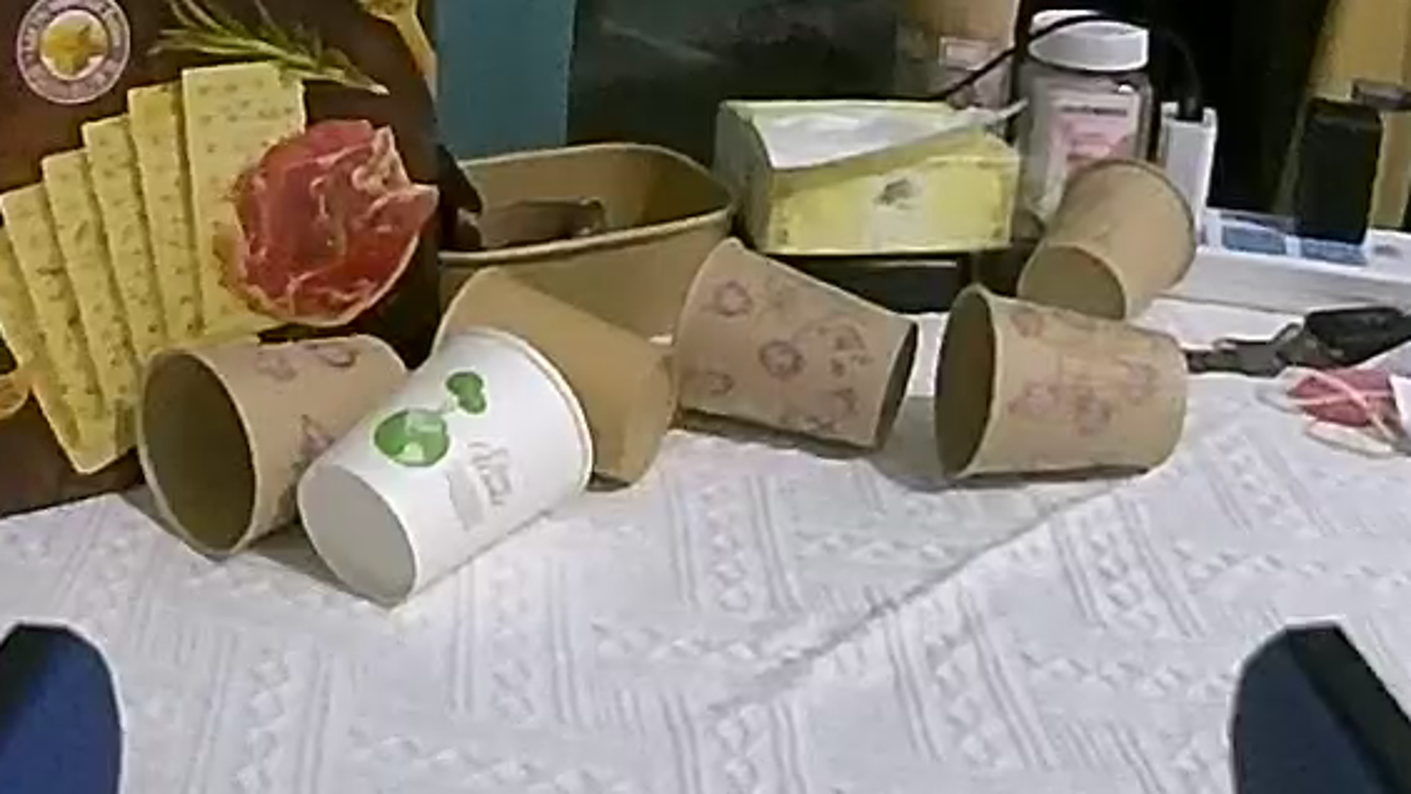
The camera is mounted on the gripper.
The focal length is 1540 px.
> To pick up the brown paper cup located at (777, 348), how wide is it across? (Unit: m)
0.061 m
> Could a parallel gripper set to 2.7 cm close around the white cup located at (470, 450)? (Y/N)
N
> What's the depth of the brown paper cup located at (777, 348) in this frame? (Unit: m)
0.592 m
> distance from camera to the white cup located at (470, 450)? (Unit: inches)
19.6 in
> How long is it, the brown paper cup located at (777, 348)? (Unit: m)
0.091 m
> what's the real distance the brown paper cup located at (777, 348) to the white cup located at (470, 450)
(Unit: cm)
14.4 cm
